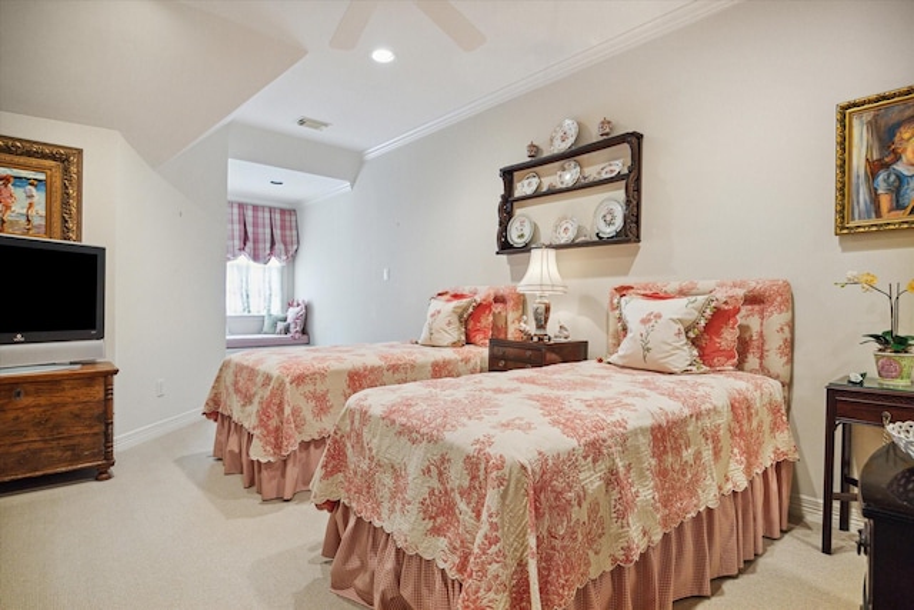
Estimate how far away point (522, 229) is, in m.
3.761
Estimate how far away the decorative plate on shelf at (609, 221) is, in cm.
319.1
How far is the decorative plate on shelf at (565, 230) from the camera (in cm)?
346.3
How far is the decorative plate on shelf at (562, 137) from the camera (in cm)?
345.3
